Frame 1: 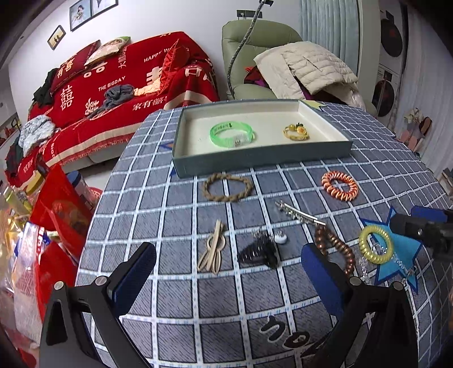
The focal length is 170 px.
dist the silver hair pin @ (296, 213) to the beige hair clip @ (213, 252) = 3.9 inches.
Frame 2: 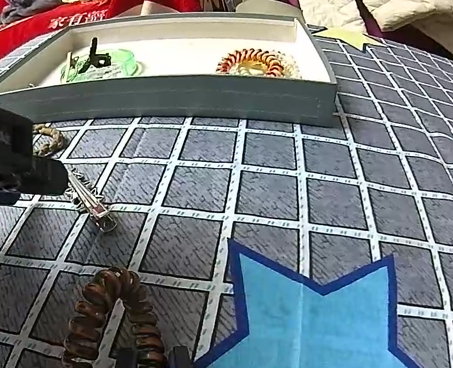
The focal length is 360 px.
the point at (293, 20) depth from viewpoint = 15.5 inches.
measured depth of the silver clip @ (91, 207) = 7.0 inches.
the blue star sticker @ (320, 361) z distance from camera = 4.9 inches.
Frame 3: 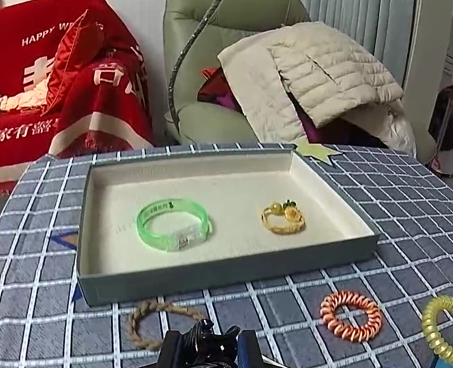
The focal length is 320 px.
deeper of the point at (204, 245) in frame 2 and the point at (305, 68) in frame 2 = The point at (305, 68) in frame 2.
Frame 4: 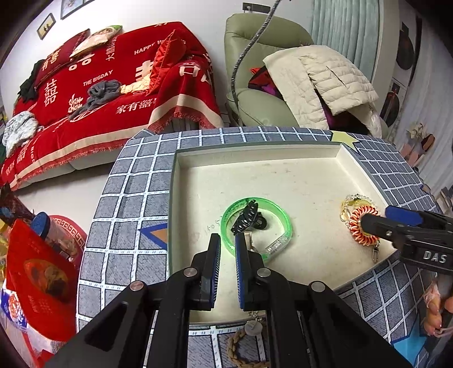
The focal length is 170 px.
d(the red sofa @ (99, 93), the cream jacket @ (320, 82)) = 48.2 inches.
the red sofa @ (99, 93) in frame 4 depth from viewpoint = 29.8 inches.
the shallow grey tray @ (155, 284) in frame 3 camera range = 9.7 inches.
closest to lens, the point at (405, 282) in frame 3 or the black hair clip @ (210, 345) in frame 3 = The black hair clip @ (210, 345) in frame 3.
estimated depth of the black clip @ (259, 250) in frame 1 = 6.0 inches.
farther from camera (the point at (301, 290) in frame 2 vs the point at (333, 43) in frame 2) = The point at (333, 43) in frame 2.
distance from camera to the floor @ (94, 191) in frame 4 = 36.3 inches.
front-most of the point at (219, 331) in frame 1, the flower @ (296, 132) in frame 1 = The point at (219, 331) in frame 1.
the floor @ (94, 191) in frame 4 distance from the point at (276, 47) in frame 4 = 61.0 inches.
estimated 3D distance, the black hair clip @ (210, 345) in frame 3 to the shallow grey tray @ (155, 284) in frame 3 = 5.4 inches.
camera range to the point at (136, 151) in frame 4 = 11.1 inches.
